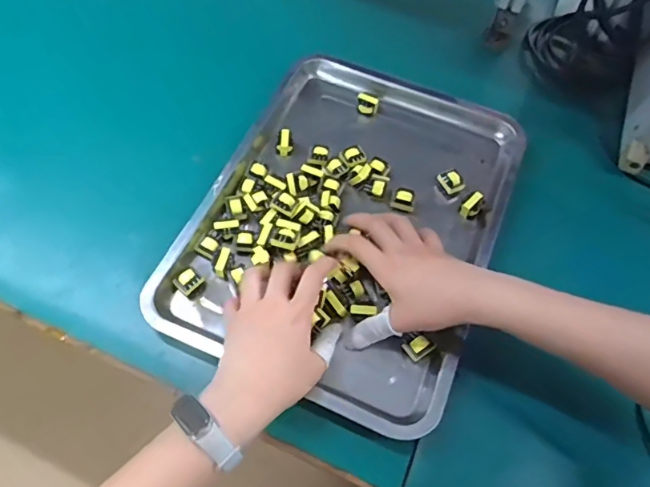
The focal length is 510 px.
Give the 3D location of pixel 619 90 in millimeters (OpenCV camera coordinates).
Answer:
(352, -183, 621)

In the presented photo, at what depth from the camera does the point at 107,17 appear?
0.836 meters

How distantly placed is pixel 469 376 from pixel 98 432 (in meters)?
0.832

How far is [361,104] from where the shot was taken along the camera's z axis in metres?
0.612

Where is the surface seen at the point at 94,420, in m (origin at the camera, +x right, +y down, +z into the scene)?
(-0.460, 0.354, 0.996)

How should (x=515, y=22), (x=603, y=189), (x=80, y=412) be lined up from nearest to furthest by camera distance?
(x=603, y=189)
(x=515, y=22)
(x=80, y=412)

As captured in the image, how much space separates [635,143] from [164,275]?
20.29 inches

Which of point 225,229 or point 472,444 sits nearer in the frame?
point 472,444

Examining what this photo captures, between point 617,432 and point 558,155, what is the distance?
0.991 ft

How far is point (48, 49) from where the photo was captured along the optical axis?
82.9cm

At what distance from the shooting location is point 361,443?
0.438m

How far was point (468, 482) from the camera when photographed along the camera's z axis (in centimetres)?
44.0

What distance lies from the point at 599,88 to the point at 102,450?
3.438ft

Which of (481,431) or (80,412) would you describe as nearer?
(481,431)

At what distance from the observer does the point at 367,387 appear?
46.6cm

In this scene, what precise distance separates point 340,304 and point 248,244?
0.368 ft

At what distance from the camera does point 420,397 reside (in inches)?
17.97

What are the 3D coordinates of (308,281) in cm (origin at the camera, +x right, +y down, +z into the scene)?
(-1.4, 3.3, 44.3)

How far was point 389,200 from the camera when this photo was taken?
1.818 feet

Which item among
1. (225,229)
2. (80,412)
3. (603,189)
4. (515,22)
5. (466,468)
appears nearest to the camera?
(466,468)

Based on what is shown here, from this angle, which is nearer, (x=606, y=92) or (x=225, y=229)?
(x=225, y=229)

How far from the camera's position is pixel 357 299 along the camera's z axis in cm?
48.6

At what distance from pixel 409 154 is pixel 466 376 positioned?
271 mm
